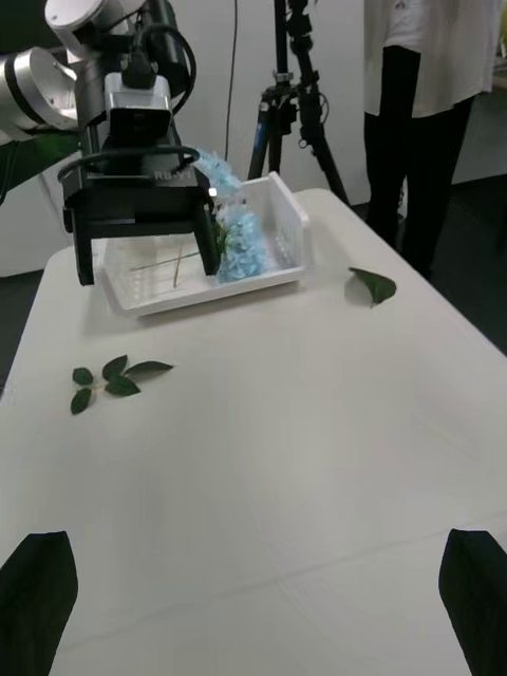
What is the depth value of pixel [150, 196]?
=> Around 33 centimeters.
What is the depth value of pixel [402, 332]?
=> Around 63 centimeters.
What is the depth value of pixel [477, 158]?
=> Around 256 centimeters.
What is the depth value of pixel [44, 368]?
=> Around 69 centimeters.
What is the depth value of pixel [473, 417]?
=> Around 49 centimeters.
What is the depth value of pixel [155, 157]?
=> Around 33 centimeters.
